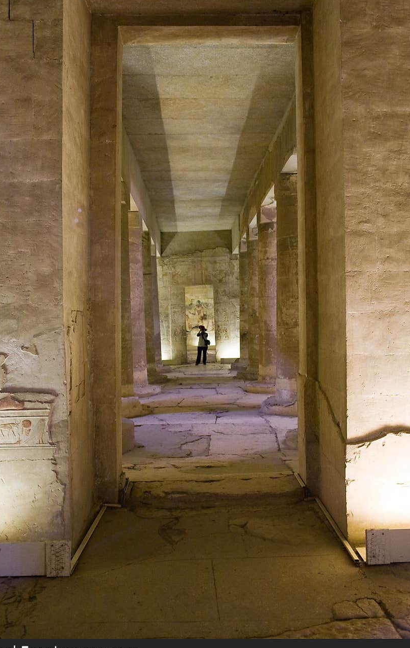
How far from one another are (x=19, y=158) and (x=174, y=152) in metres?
6.09

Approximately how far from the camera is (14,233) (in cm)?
307

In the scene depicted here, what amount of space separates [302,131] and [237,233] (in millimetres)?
10695

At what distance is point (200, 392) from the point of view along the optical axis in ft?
33.8

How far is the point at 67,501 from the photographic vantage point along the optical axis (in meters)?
3.06

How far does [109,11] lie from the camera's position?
13.1 ft

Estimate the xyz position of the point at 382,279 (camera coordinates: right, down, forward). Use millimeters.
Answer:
(1200, -300, 3209)

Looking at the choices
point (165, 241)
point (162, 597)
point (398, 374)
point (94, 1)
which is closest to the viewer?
point (162, 597)

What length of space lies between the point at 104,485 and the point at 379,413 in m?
2.25

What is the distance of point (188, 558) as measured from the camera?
10.3ft

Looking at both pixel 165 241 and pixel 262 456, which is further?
pixel 165 241

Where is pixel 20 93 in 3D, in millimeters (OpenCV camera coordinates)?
(-1213, -1518, 3087)

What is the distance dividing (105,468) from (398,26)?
3.94 meters

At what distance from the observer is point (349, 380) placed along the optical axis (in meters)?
3.20

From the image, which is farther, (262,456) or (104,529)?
(262,456)

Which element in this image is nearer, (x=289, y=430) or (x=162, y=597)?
(x=162, y=597)

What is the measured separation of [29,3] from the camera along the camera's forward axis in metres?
3.10

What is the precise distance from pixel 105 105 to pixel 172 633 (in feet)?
12.4

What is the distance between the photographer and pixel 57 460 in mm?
3055

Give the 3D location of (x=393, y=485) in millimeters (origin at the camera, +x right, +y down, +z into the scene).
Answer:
(1262, 1083, 3188)

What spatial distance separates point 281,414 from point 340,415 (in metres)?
4.28

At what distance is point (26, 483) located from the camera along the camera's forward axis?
120 inches

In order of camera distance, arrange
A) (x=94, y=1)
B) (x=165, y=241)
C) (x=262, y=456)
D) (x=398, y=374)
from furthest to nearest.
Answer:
(x=165, y=241), (x=262, y=456), (x=94, y=1), (x=398, y=374)
